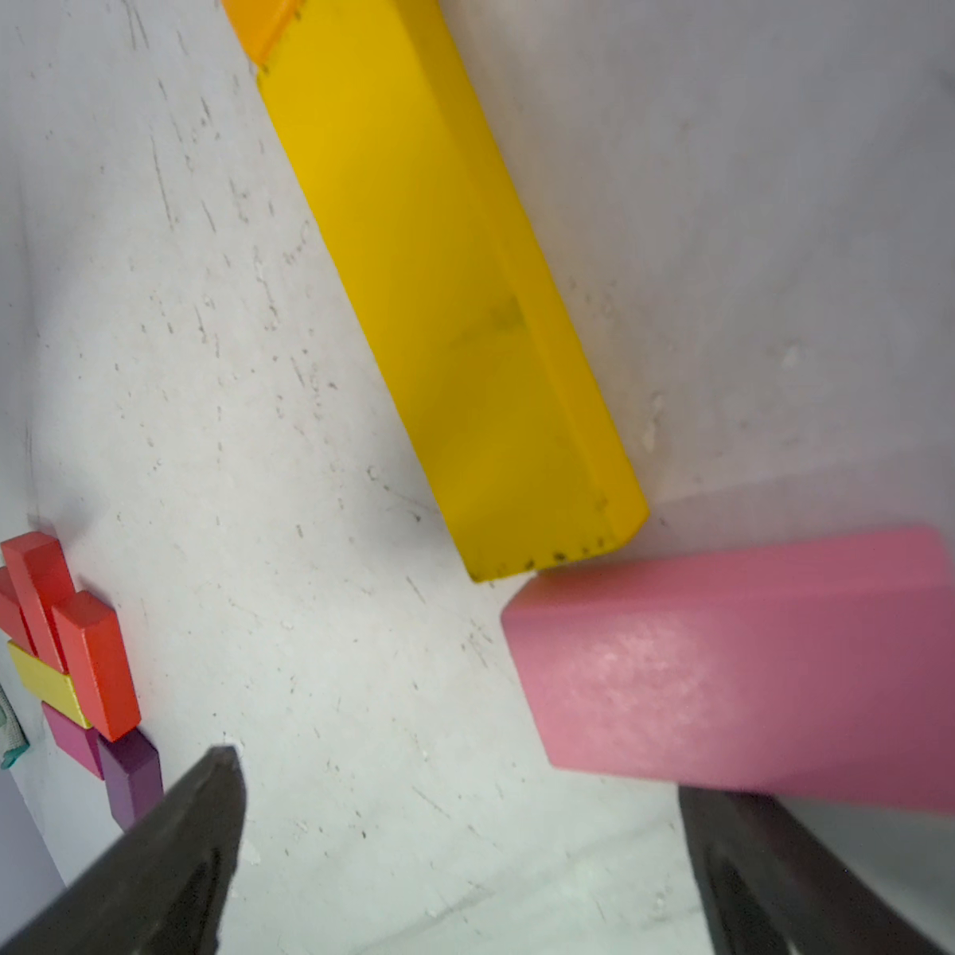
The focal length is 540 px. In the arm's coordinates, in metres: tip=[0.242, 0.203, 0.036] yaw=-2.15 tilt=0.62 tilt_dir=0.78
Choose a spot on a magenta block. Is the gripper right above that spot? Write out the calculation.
Magenta block: at (777, 671)
Going straight down, the gripper lands at: (527, 688)
Gap right in the picture ≈ 0.042 m
Gap up in the picture ≈ 0.033 m
Picture right, in the arm's axes = (cos(yaw), sin(yaw)) = (cos(-2.15), sin(-2.15)) = (-0.547, -0.837)
Picture up, in the arm's axes = (-sin(yaw), cos(yaw)) = (0.837, -0.547)
Move = gap right * picture right + gap up * picture up = 0.042 * (-0.547, -0.837) + 0.033 * (0.837, -0.547) = (0.005, -0.053) m
New position = tip + move = (0.242, 0.203) + (0.005, -0.053) = (0.247, 0.150) m
Length of the move = sqrt(0.005^2 + (-0.053)^2) = 0.053 m
Lined up (within 0.02 m)? 0.053 >= 0.02, so no
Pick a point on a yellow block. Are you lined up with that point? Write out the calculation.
Yellow block: at (380, 121)
Going straight down, the gripper lands at: (527, 688)
Gap right in the picture ≈ -0.021 m
Gap up in the picture ≈ 0.098 m
Picture right, in the arm's axes = (cos(yaw), sin(yaw)) = (cos(-2.15), sin(-2.15)) = (-0.547, -0.837)
Picture up, in the arm's axes = (-sin(yaw), cos(yaw)) = (0.837, -0.547)
Move = gap right * picture right + gap up * picture up = -0.021 * (-0.547, -0.837) + 0.098 * (0.837, -0.547) = (0.094, -0.036) m
New position = tip + move = (0.242, 0.203) + (0.094, -0.036) = (0.336, 0.167) m
Length of the move = sqrt(0.094^2 + (-0.036)^2) = 0.101 m
Lined up (within 0.02 m)? 0.101 >= 0.02, so no
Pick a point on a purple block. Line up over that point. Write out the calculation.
Purple block: at (130, 758)
Going straight down, the gripper lands at: (527, 688)
Gap right in the picture ≈ -0.195 m
Gap up in the picture ≈ -0.125 m
Picture right, in the arm's axes = (cos(yaw), sin(yaw)) = (cos(-2.15), sin(-2.15)) = (-0.547, -0.837)
Picture up, in the arm's axes = (-sin(yaw), cos(yaw)) = (0.837, -0.547)
Move = gap right * picture right + gap up * picture up = -0.195 * (-0.547, -0.837) + (-0.125) * (0.837, -0.547) = (0.002, 0.232) m
New position = tip + move = (0.242, 0.203) + (0.002, 0.232) = (0.244, 0.435) m
Length of the move = sqrt(0.002^2 + 0.232^2) = 0.232 m
Lined up before the move (within 0.02 m)? 0.232 >= 0.02, so no
